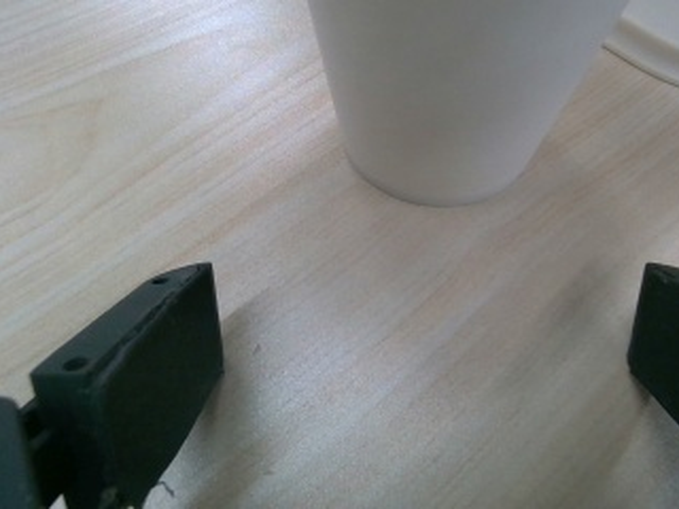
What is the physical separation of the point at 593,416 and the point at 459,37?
0.252 ft

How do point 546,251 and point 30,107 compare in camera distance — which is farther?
point 30,107

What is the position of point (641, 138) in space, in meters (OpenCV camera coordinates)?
(0.086, -0.033, 0.123)

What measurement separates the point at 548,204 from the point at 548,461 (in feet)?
0.204

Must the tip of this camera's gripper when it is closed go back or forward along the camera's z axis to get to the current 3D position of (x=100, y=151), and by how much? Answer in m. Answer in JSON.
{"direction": "forward", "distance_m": 0.024}

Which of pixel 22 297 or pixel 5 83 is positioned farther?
pixel 5 83

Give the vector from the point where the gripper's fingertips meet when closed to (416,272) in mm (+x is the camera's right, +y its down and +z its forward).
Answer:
(-1, -2, -3)

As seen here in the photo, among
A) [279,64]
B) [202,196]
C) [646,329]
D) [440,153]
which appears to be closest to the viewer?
[646,329]

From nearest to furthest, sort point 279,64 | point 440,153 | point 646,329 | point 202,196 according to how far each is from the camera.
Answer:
point 646,329 → point 440,153 → point 202,196 → point 279,64

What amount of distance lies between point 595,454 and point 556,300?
0.033m

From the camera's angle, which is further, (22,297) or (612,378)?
(22,297)

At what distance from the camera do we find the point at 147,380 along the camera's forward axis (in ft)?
0.216

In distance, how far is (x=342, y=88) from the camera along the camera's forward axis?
9.9cm

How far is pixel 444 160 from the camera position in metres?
0.100

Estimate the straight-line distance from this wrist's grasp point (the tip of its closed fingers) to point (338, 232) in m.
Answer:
0.024

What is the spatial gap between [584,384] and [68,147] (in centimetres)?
14.8

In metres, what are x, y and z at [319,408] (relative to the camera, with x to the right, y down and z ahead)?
(-0.004, 0.032, 0.095)

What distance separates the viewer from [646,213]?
11.1cm

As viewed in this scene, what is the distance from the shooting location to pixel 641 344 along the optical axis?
81 mm

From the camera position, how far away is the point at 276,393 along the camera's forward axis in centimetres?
9.7

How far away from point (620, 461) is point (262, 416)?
0.071m

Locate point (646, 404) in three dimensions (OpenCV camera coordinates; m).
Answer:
(0.063, 0.031, 0.089)

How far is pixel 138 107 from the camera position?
0.472ft

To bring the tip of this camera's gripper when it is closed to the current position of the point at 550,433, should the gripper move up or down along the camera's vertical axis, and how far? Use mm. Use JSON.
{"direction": "down", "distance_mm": 29}

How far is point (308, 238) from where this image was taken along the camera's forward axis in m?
0.116

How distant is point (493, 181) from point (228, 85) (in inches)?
3.45

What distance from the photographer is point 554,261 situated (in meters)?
0.107
